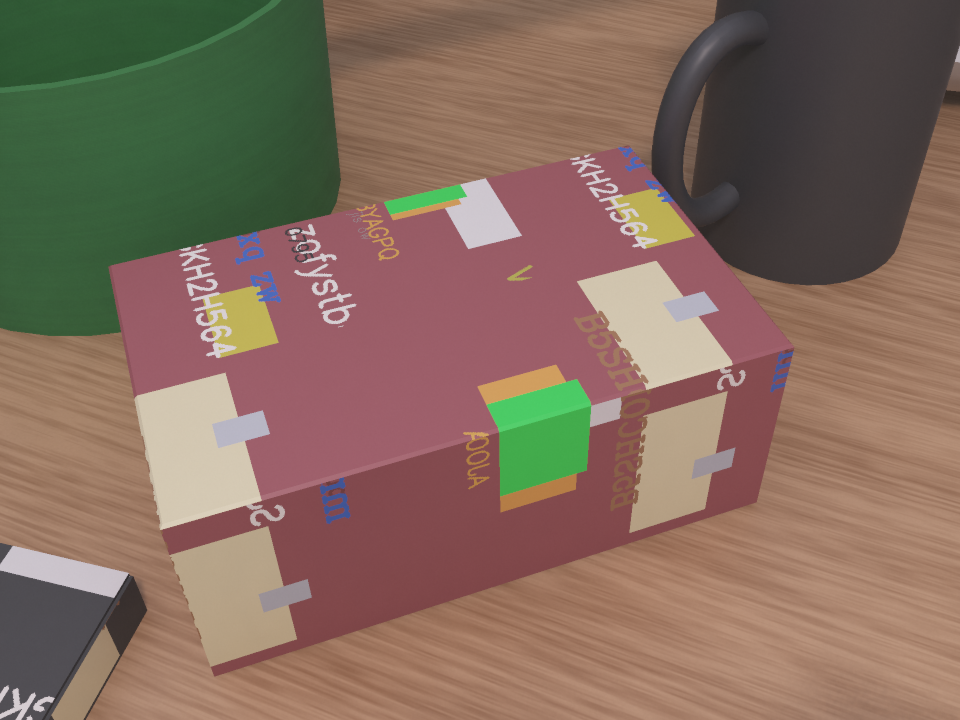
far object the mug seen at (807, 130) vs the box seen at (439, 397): the mug
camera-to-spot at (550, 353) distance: 28 centimetres
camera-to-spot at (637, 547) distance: 31 centimetres
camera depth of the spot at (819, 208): 37 centimetres
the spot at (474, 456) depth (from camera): 26 centimetres
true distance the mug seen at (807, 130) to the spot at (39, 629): 26 centimetres
